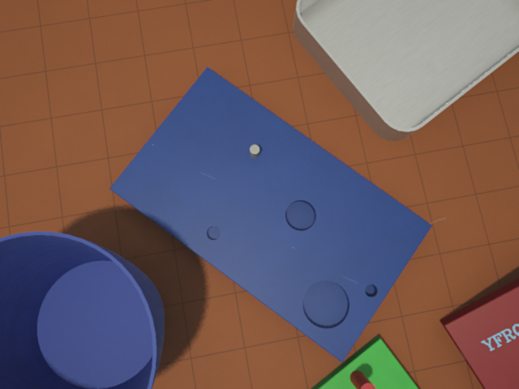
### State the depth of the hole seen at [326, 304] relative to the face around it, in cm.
0.5

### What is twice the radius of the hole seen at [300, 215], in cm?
2.2

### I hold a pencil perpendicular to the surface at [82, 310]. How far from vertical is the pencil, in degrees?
0

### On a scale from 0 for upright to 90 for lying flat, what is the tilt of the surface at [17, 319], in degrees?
12

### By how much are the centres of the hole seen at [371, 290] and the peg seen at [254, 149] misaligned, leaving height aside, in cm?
12.9

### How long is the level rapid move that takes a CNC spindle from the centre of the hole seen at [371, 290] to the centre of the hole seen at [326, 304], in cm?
3.4

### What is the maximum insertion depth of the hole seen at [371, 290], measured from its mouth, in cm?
0.7

